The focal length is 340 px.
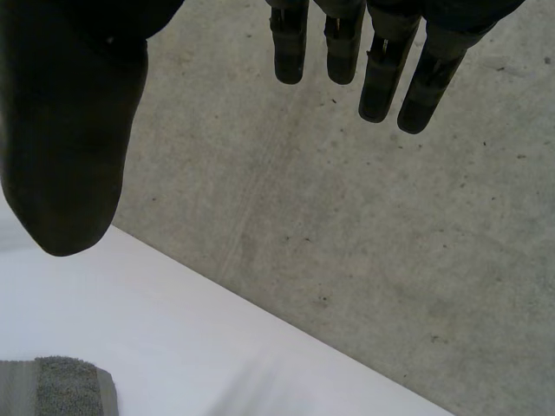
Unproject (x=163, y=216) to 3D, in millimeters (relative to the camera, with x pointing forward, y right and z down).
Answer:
(745, -242, 24)

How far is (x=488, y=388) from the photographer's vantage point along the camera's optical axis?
0.575 metres

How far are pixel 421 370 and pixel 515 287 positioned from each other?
21.5 centimetres

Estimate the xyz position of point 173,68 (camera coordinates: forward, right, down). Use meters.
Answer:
(0.724, -0.216, -0.290)

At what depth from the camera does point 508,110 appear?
550mm

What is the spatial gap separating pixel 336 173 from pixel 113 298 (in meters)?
0.427

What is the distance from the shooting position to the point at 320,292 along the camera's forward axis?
0.652 m

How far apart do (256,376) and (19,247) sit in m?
0.422

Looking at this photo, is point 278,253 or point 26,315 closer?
point 26,315

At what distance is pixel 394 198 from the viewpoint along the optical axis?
60.7cm

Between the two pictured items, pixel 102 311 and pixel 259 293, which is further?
pixel 259 293

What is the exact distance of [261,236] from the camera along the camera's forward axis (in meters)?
0.682

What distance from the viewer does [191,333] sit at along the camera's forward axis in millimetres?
512

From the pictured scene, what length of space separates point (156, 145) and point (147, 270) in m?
0.276

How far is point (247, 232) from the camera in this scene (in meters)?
0.690

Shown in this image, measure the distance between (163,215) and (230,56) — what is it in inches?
14.20

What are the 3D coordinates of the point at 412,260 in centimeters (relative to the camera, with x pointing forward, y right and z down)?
(60.2, 24.4, 9.8)

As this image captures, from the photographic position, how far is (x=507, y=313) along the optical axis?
562 mm

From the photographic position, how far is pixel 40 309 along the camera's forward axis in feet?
1.407

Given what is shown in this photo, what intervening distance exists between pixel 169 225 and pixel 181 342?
313 millimetres

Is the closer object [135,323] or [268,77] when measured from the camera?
[135,323]
